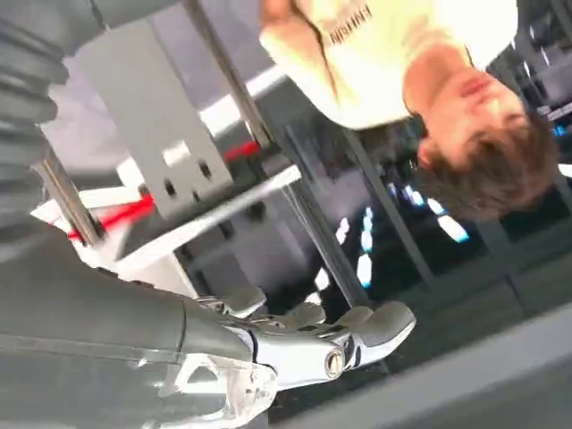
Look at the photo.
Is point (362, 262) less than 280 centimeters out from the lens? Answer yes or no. no
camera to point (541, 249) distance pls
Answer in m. 3.007 meters
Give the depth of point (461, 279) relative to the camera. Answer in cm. 321.2 centimeters
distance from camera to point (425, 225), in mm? 3322 millimeters
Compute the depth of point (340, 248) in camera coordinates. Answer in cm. 356.3 centimeters
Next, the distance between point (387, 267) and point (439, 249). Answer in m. 0.475 meters
